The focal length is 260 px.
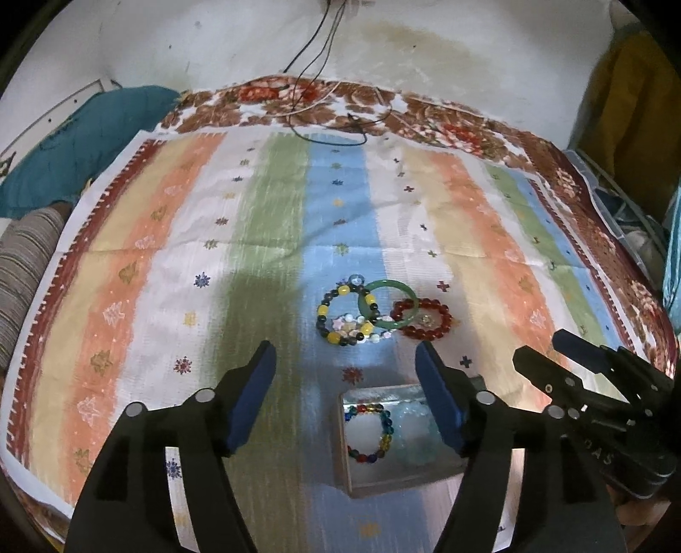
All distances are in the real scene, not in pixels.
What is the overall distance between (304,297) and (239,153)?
38.8 cm

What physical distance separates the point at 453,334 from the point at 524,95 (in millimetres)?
1111

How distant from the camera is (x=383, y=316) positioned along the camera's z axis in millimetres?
316

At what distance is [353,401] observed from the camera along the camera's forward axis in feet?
0.75

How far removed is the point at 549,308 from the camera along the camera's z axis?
373 millimetres

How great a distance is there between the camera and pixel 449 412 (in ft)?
0.24

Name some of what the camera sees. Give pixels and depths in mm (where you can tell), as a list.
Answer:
- floral blanket (425,114): 718 mm
- yellow garment (630,106)
- teal pillow (85,140)
- striped cloth (264,237): 364 mm

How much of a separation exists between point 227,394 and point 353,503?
0.684ft

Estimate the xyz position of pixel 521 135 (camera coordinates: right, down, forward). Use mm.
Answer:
(741, -613, 791)

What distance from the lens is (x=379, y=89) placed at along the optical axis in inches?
28.26

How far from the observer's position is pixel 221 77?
64.1 cm

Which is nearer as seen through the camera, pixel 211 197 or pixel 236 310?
pixel 236 310

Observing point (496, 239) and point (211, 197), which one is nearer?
point (211, 197)

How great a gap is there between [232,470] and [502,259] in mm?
509

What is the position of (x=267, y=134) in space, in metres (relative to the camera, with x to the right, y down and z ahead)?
(-0.194, -0.365, 0.558)

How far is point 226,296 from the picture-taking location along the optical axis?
29.7 cm

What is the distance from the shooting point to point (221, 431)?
0.06 m

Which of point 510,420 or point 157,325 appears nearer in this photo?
point 510,420
